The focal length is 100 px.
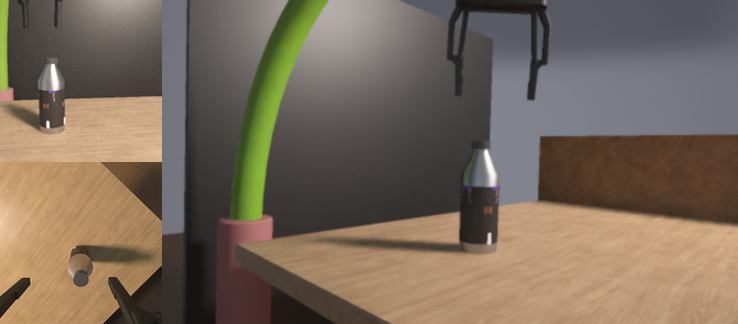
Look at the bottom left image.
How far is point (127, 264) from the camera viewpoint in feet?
1.242

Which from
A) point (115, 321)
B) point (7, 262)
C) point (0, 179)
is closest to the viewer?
point (0, 179)

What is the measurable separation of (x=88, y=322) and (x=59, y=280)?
0.738 feet

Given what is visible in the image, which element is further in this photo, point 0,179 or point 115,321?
point 115,321

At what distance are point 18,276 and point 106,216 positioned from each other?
0.382 m

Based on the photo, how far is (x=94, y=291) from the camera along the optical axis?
15.68 inches

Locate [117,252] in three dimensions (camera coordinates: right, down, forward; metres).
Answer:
(0.132, 0.035, 0.368)

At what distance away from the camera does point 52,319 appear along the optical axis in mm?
420

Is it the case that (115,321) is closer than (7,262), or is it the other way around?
(7,262)

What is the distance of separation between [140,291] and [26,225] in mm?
740

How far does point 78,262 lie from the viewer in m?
0.226

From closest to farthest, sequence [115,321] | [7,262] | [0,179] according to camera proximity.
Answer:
[0,179] < [7,262] < [115,321]

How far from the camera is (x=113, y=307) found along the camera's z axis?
41.6cm

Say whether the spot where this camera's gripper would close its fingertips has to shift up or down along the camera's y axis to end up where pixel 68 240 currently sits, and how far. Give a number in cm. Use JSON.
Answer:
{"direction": "up", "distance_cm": 5.6}

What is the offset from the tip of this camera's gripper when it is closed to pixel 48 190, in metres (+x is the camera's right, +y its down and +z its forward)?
(-0.088, -0.210, 0.194)

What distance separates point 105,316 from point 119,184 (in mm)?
498

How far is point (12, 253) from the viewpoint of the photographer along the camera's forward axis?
35.8cm

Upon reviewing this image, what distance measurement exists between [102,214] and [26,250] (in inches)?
11.41

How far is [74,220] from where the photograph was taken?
0.341 m

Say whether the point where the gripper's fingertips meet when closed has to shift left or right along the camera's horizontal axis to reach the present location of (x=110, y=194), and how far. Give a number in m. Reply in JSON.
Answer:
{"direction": "right", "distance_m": 0.109}

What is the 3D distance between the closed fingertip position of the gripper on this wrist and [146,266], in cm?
36.8

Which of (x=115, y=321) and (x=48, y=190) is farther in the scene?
(x=115, y=321)

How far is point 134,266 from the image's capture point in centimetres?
38.1

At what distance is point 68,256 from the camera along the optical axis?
1.201ft

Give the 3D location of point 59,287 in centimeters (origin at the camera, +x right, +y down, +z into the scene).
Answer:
(-8.4, 17.0, 39.0)

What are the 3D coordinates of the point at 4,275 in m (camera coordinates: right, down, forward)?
(-0.283, 0.118, 0.374)

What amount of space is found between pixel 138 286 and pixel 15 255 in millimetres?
476
